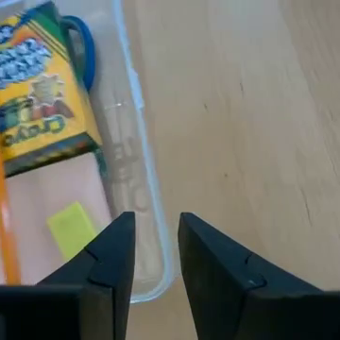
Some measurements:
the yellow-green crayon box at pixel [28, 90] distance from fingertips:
12.2 cm
